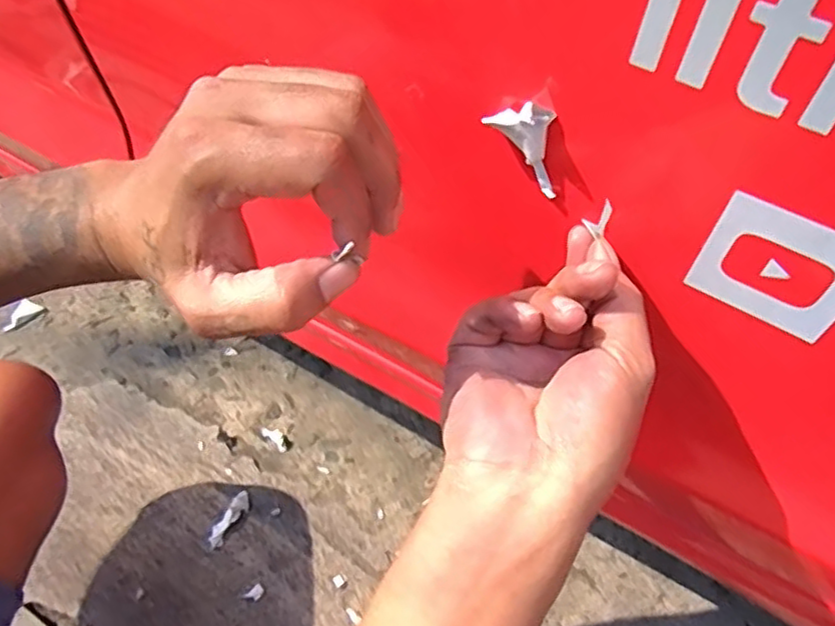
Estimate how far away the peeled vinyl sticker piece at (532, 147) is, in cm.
27.1
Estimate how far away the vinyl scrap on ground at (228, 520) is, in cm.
68.5
